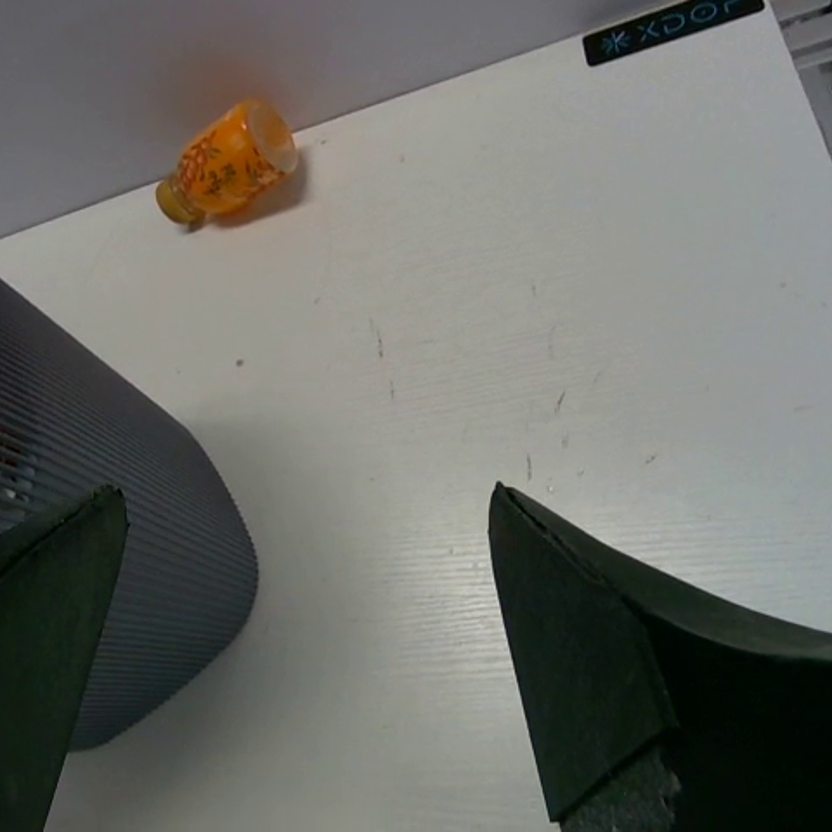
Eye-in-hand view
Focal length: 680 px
estimated depth of the squat orange bottle at column 243, row 155 (m) = 0.504
estimated width of the squat orange bottle at column 243, row 155 (m) = 0.060
the squat orange bottle at column 243, row 155 end-to-end length (m) = 0.122
